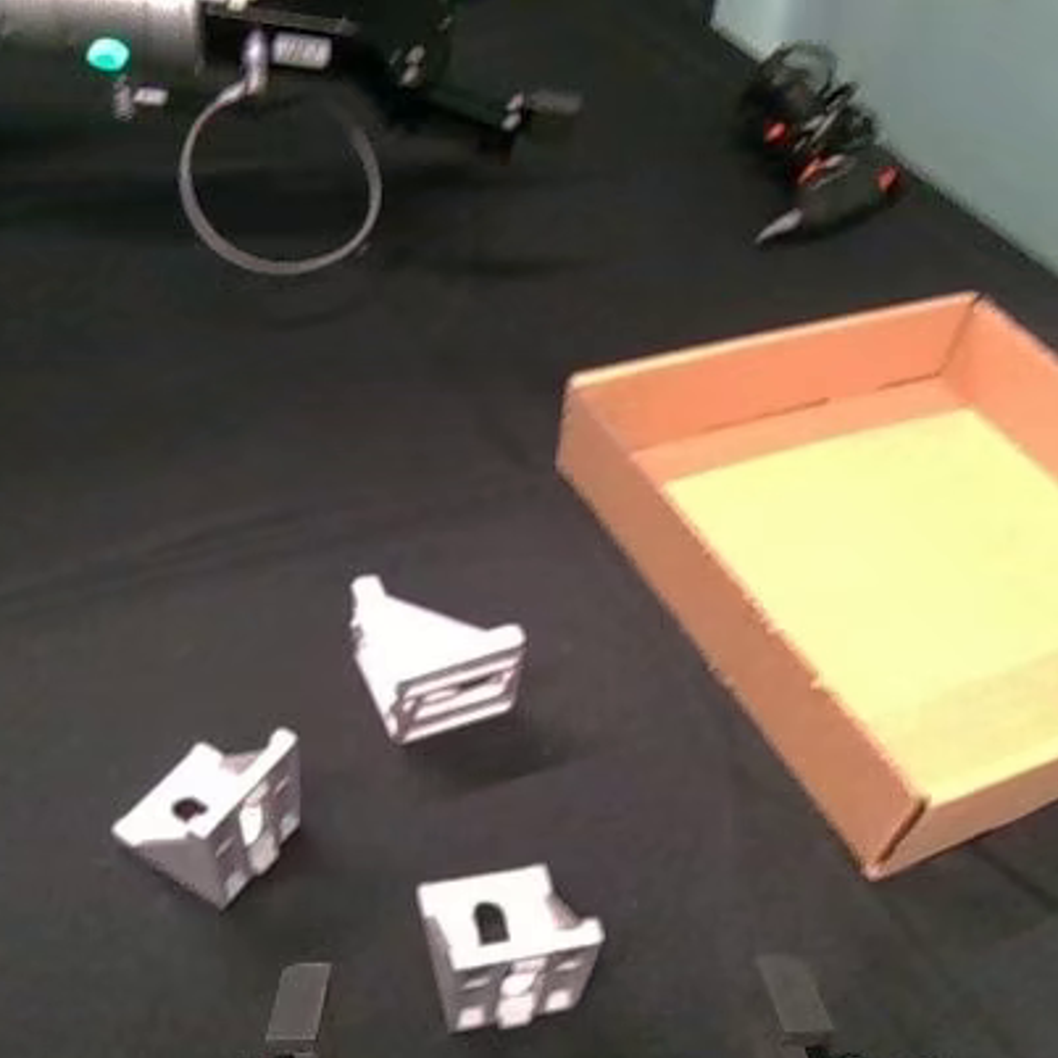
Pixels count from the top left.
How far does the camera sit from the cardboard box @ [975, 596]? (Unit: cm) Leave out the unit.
38.0

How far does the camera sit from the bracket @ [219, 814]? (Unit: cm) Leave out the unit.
25.0

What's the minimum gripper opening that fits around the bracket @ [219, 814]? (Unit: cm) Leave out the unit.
5.1

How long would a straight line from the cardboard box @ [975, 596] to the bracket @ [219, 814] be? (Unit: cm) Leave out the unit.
28.5

